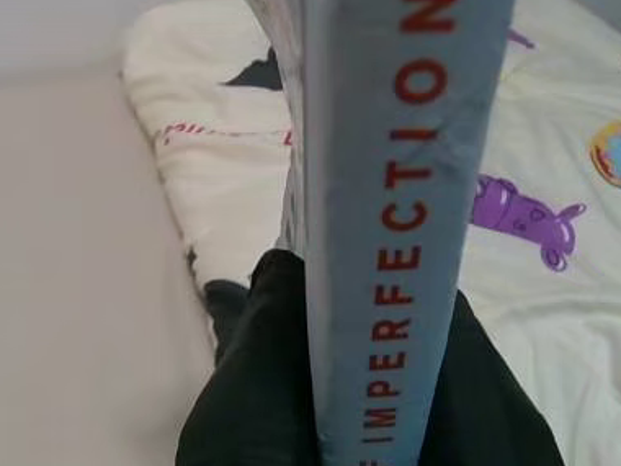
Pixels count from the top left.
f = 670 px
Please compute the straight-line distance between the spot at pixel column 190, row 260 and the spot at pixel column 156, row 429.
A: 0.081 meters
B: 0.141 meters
B

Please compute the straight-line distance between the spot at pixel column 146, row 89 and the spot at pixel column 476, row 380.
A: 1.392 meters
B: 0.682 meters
B

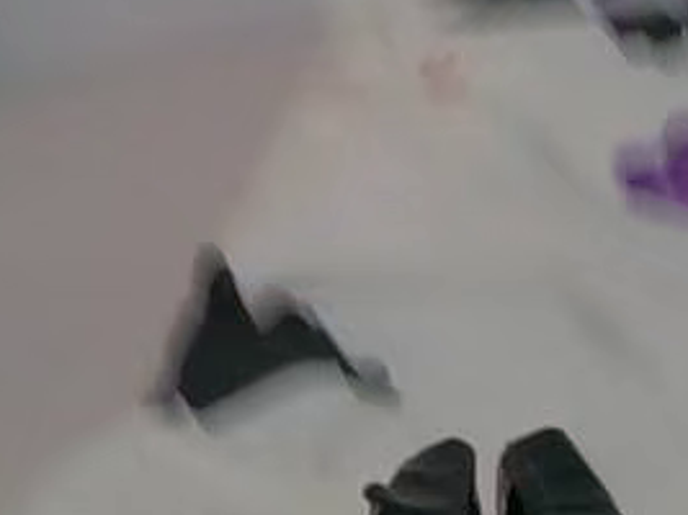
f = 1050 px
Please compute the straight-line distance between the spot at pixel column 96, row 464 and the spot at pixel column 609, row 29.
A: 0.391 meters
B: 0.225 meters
A

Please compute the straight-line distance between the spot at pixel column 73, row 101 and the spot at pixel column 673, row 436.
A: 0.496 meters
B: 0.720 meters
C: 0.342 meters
B

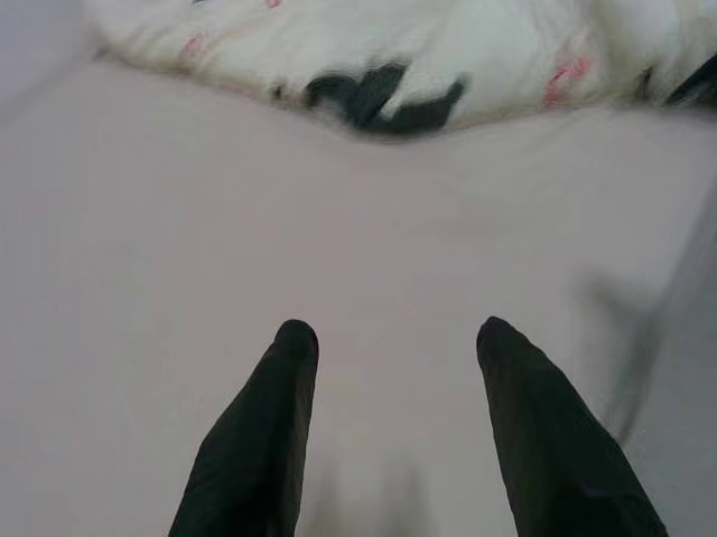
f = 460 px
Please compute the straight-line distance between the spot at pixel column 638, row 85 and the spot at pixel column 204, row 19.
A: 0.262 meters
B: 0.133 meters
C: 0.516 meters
C

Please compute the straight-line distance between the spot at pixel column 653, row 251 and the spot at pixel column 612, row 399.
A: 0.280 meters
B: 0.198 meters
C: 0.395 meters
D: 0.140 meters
D

